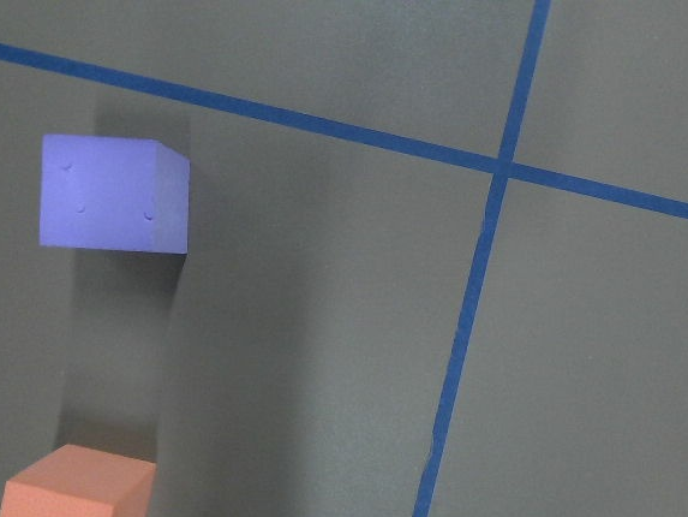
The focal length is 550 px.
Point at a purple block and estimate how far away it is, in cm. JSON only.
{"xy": [115, 192], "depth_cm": 29.8}
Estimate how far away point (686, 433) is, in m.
0.372
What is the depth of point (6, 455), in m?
0.365
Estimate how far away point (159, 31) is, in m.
0.354
